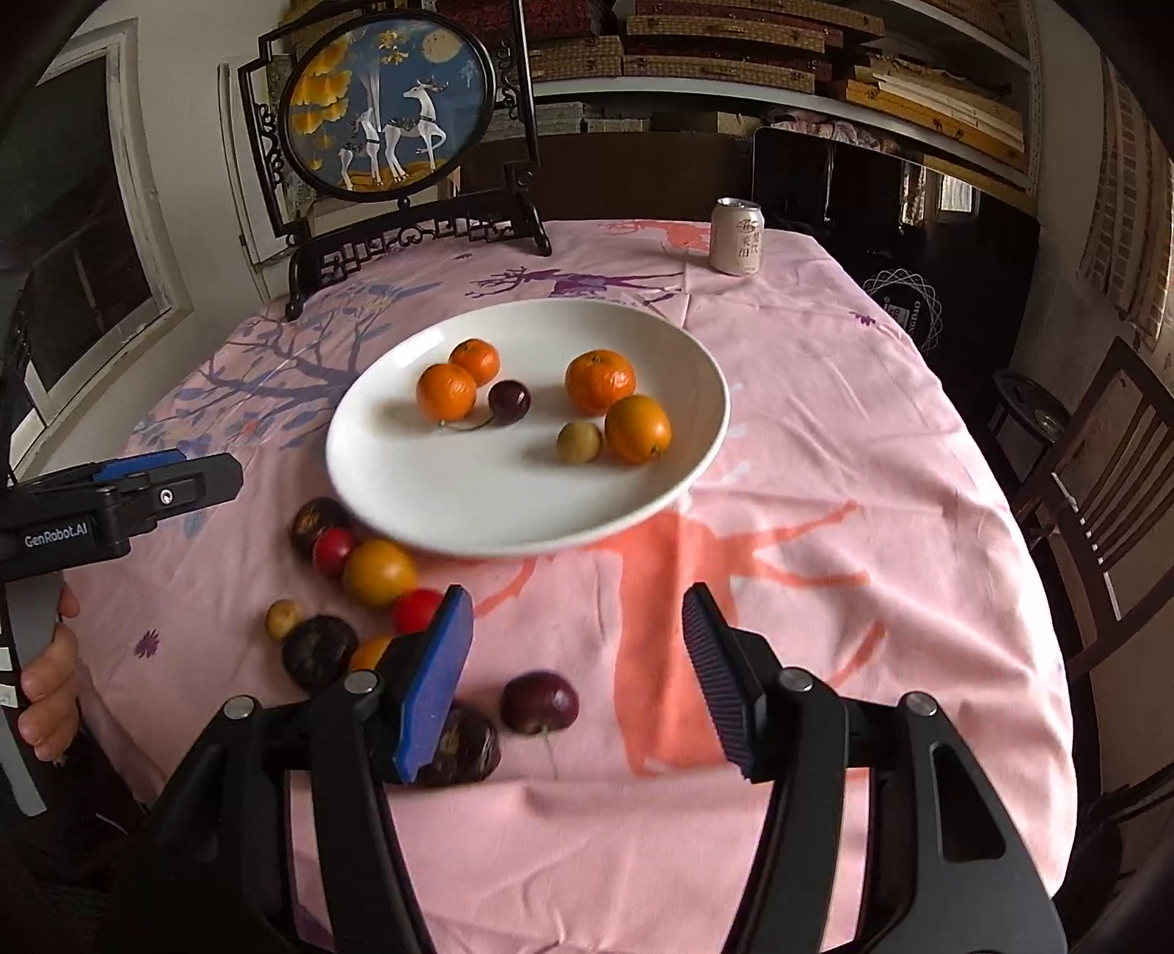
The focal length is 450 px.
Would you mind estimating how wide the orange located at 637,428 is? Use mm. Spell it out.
thirty-eight millimetres
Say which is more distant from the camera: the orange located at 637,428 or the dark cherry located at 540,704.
the orange
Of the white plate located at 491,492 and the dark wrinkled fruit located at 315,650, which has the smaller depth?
the dark wrinkled fruit
